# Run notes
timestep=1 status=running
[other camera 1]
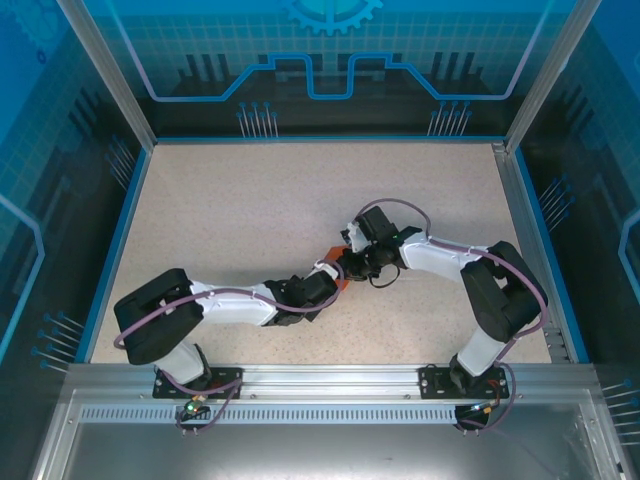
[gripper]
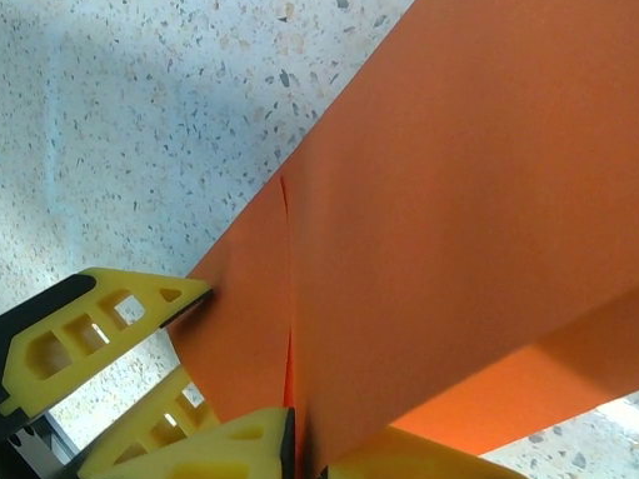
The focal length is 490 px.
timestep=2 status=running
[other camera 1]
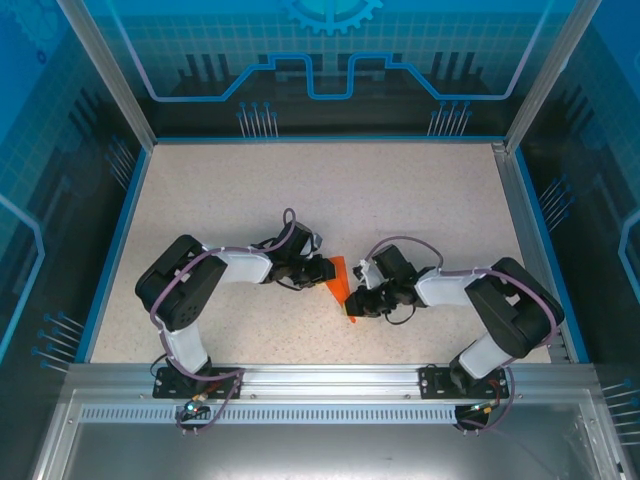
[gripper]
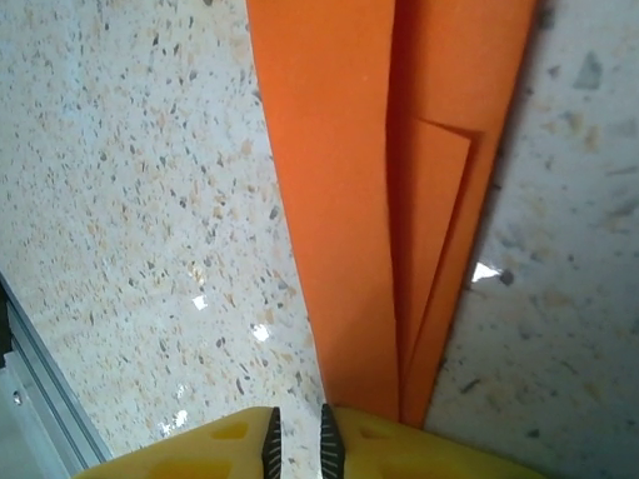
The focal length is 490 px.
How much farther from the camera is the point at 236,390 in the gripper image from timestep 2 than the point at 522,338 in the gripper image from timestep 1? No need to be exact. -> 56mm
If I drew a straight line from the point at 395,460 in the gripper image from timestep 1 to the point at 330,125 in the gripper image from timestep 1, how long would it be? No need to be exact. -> 85mm
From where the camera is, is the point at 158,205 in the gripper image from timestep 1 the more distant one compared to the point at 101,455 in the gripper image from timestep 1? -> yes
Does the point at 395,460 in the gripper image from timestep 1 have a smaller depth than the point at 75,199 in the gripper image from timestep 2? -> yes
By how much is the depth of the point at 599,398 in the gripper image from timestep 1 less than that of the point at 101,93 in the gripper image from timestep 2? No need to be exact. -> 32mm
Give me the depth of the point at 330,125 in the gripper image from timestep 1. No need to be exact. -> 128mm
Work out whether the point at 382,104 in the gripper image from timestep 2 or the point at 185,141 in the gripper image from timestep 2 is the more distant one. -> the point at 185,141 in the gripper image from timestep 2
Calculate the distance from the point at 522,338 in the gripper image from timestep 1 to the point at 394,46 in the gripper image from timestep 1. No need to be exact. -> 76mm
